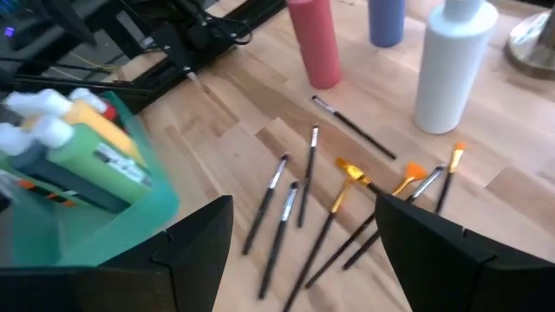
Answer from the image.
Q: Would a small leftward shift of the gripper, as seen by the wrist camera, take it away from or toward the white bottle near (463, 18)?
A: away from
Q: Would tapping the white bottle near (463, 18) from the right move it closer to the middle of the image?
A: yes
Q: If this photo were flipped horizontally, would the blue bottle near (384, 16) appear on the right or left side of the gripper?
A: left
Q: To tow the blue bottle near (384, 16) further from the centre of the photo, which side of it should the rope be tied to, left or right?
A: right
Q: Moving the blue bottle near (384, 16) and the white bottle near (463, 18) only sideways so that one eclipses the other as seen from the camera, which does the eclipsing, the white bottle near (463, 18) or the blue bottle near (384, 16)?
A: the white bottle
